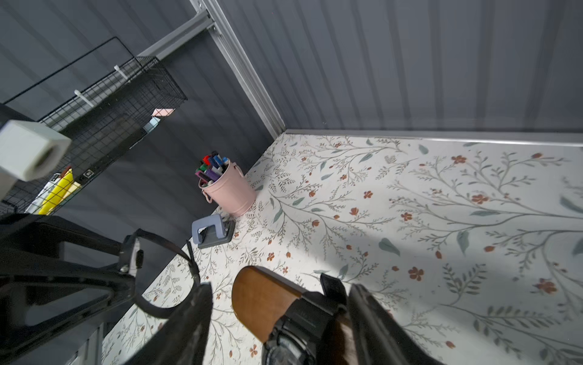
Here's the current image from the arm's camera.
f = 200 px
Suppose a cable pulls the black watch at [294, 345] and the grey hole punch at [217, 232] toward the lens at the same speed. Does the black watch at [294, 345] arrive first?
yes

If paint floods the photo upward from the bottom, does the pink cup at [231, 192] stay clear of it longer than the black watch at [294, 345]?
yes

